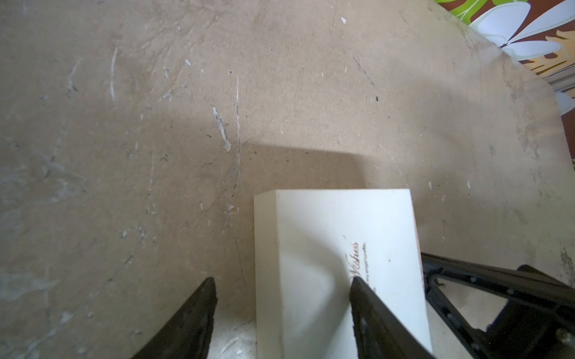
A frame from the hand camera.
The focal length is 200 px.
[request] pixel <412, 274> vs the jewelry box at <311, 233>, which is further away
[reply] Of pixel <412, 274> and the jewelry box at <311, 233>, the more distant from the viewpoint is pixel <412, 274>.
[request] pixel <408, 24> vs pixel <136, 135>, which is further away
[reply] Of pixel <408, 24> and pixel <136, 135>, the more distant from the viewpoint is pixel <408, 24>.
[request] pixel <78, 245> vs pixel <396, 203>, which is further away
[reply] Of pixel <78, 245> and pixel <396, 203>, the more distant from the viewpoint is pixel <396, 203>.
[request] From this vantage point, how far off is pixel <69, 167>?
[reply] From where the picture was taken, pixel <69, 167> is about 8.9cm away.
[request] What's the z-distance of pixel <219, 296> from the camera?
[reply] Pixel <219, 296> is at a depth of 10.5cm.
